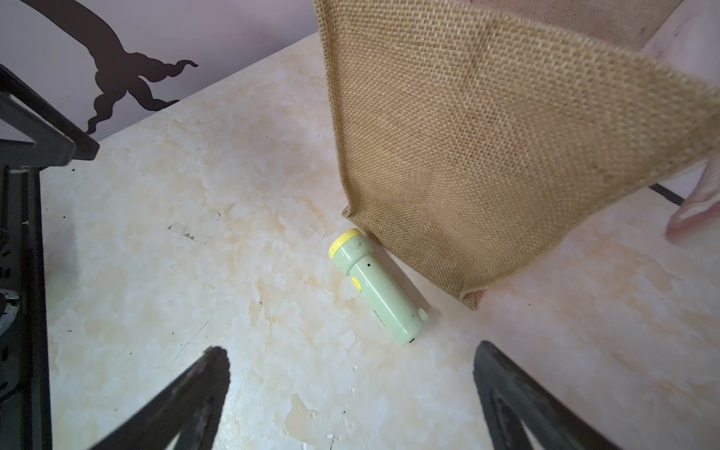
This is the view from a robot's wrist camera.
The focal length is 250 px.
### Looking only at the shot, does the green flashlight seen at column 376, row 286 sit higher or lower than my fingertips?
higher

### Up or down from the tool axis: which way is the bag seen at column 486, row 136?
up

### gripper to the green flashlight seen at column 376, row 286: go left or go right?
right

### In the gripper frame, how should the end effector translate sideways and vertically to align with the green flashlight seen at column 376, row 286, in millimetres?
right 24mm / down 89mm

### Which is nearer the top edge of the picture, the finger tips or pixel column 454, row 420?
the finger tips

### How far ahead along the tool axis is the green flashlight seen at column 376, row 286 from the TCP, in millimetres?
140mm

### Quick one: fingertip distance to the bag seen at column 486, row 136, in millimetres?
126mm

